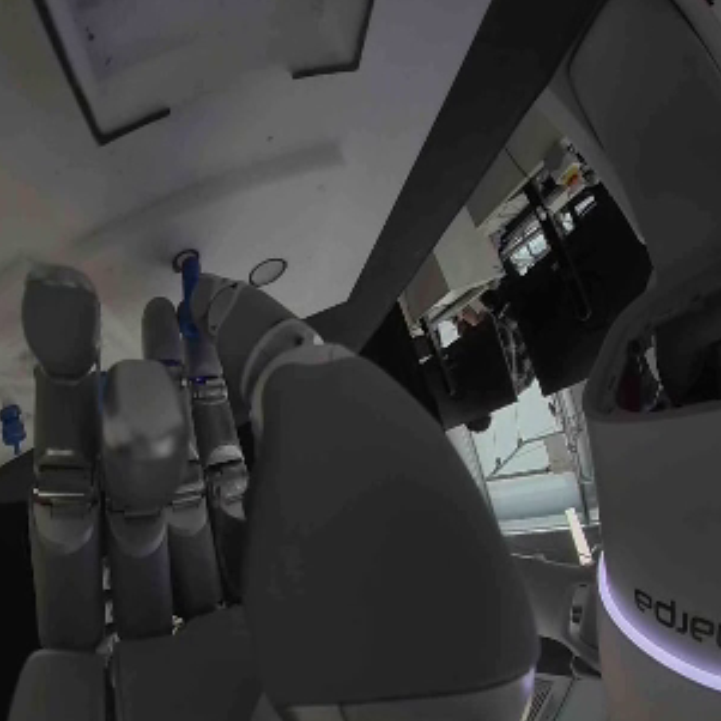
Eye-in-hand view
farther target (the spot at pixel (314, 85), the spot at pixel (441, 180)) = The spot at pixel (441, 180)
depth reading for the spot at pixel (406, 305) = 158.1 centimetres
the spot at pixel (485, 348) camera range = 158.2 centimetres
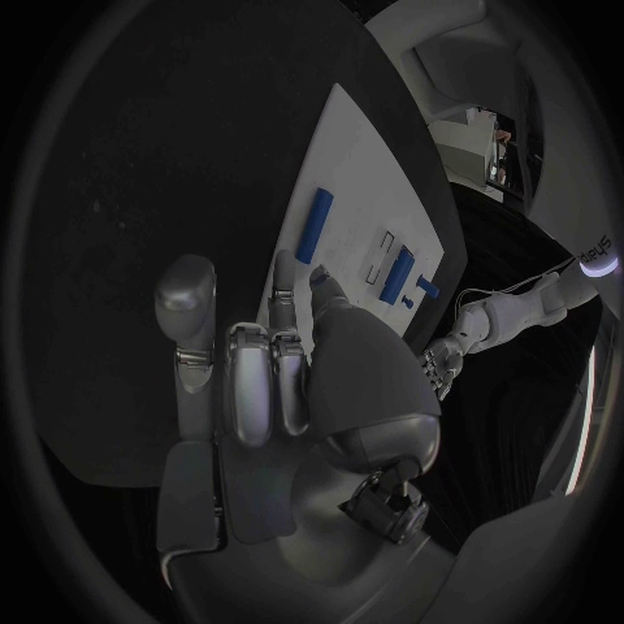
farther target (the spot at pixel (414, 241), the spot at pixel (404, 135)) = The spot at pixel (414, 241)
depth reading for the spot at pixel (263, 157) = 10.5 centimetres
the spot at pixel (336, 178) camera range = 13.5 centimetres
